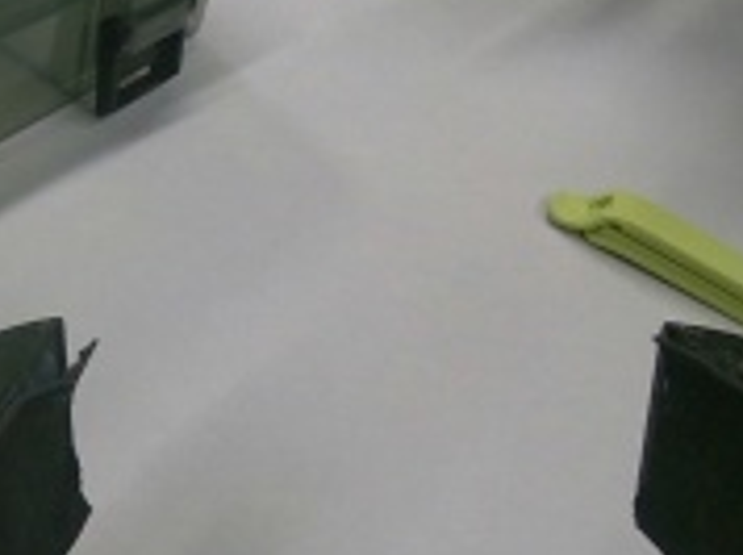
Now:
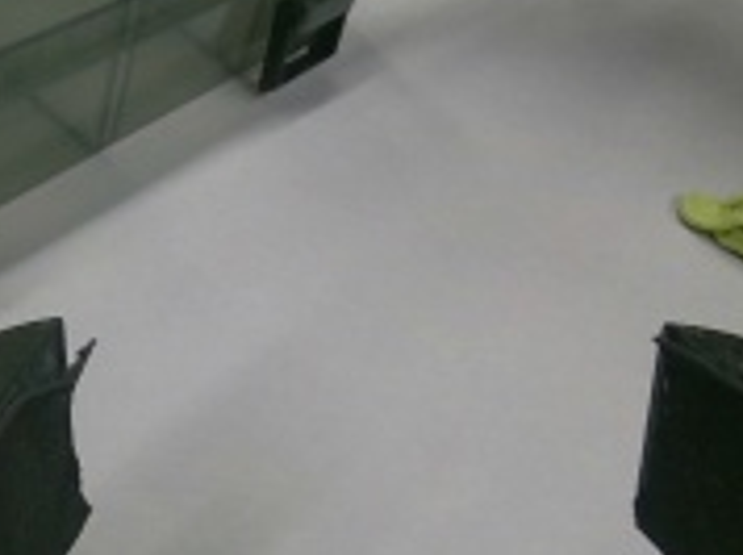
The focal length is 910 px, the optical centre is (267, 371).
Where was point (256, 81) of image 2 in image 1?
[93, 105]
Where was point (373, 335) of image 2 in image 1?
[222, 360]
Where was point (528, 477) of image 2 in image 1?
[390, 497]
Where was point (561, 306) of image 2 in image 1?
[425, 316]
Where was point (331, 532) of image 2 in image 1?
out of view
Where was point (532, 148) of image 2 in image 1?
[393, 157]
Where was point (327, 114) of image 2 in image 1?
[174, 135]
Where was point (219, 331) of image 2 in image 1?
hidden
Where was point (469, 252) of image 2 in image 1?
[326, 266]
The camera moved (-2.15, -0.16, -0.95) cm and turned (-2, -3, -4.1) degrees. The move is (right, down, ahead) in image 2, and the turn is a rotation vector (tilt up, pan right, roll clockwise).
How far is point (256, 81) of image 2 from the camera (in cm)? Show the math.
Match in image 1: (93, 105)
Lens distortion: small
Corrected for the turn = (93, 105) rotated by (2, 3, 4.1) degrees = (161, 62)
Shift in x = 161 - 256 = -95 px
Pixels from centre = 161 - 267 = -106 px
Depth = (focal length * move right - pixels from centre * move ahead) / shift = (910 * (-2.15) - (-106) * (-0.95)) / (-95) = (-1956.5 - 100.7) / (-95) = -2057.2 / (-95) = 21.7 cm
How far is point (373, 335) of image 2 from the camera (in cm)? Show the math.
Match in image 1: (222, 360)
Lens distortion: small
Corrected for the turn = (222, 360) rotated by (2, 3, 4.1) degrees = (272, 327)
Shift in x = 272 - 373 = -101 px
Pixels from centre = 272 - 267 = 5 px
Depth = (focal length * move right - pixels from centre * move ahead) / shift = (910 * (-2.15) - 5 * (-0.95)) / (-101) = (-1956.5 - (-4.75)) / (-101) = -1951.75 / (-101) = 19.3 cm
